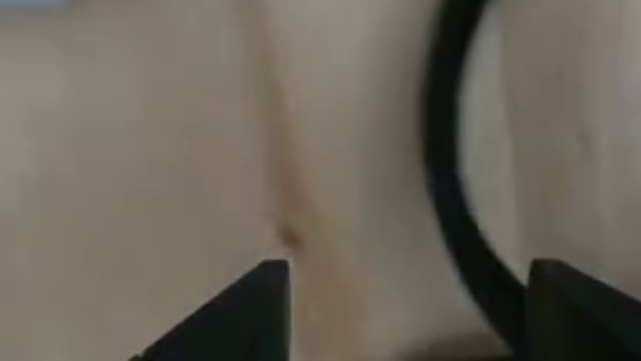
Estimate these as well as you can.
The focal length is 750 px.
How far from the camera would you say pixel (281, 194) is, in centimetres?
13.7
What's the 3D distance pixel (21, 150) to pixel (371, 28), in centimetres?
6.4
How far does the camera sit from pixel (240, 304), in centimetres?
9.0
